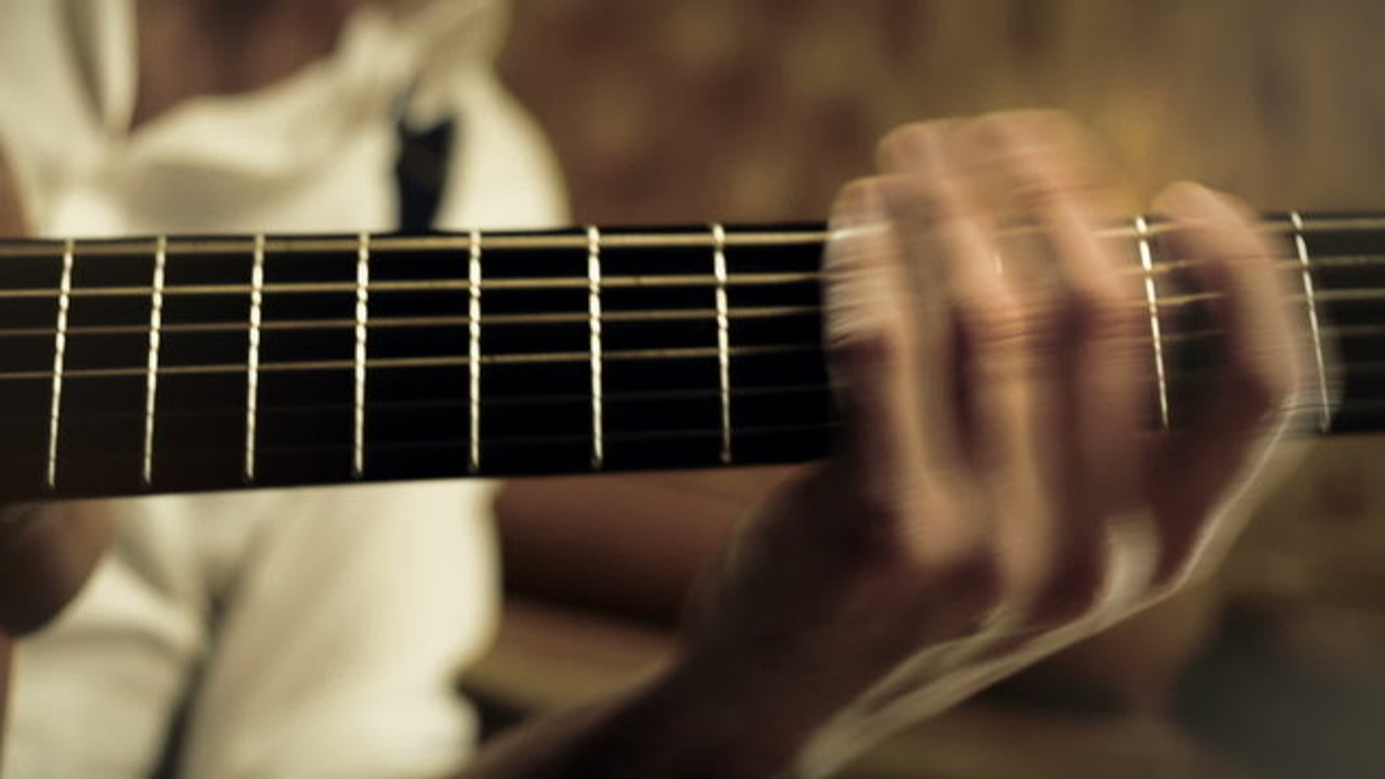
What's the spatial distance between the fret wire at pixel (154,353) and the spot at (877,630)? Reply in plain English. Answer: Approximately 16.0 centimeters.
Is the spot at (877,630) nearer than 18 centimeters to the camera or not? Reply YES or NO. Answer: NO
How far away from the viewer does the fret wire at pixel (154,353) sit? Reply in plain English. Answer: 27.1 centimeters or so.
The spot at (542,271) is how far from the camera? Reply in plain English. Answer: The depth is 28.0 centimeters.
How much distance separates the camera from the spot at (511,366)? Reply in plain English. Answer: Approximately 27.5 centimeters.
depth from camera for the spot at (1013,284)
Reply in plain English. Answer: Close to 25.9 centimeters.
